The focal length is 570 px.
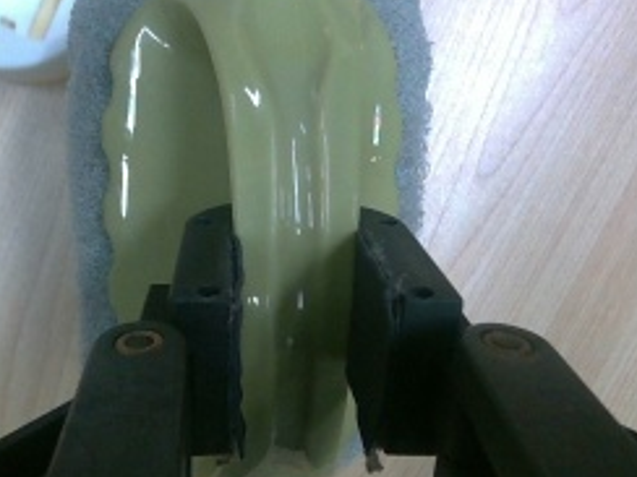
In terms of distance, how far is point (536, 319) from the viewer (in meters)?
0.206

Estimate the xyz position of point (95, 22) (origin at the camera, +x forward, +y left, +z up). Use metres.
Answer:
(0.113, 0.047, 0.046)

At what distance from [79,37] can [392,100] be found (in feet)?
0.225

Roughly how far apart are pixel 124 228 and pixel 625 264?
172 millimetres

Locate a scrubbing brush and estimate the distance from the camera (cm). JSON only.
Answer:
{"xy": [259, 121], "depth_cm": 9.2}

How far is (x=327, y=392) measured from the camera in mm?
100

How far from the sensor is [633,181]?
0.675ft

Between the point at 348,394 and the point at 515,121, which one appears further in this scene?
the point at 515,121

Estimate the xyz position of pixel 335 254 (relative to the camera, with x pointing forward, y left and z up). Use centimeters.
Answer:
(9.8, -0.2, -0.3)

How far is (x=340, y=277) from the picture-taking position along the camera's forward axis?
0.322 ft

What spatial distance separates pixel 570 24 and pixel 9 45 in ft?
0.568

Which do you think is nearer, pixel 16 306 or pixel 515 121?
pixel 16 306

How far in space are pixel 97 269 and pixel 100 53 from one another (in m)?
0.051

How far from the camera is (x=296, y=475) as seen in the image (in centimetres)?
10.4

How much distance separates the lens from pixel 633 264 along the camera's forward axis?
210 millimetres

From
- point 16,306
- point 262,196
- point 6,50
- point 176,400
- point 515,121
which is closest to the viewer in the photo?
point 176,400

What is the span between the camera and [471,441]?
7.4cm

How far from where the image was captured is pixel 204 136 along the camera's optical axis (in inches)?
4.33
